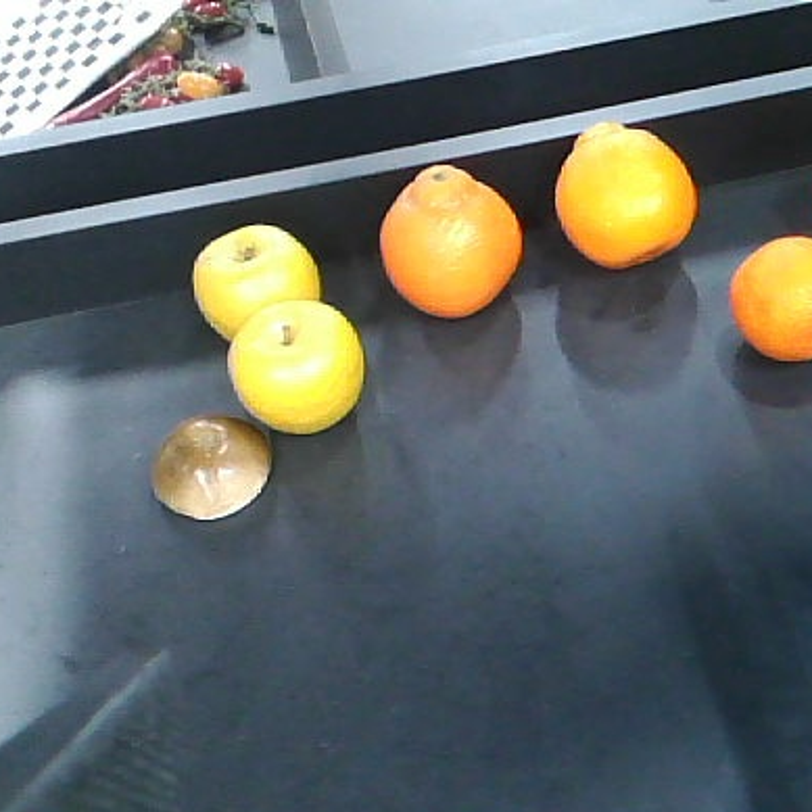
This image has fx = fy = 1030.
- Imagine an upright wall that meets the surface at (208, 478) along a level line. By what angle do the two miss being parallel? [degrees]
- About 60°.
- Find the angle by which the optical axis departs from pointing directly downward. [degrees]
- About 43°.
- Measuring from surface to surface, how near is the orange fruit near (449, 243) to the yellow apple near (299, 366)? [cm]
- About 5.7 centimetres.
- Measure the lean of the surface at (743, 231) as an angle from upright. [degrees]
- About 90°.
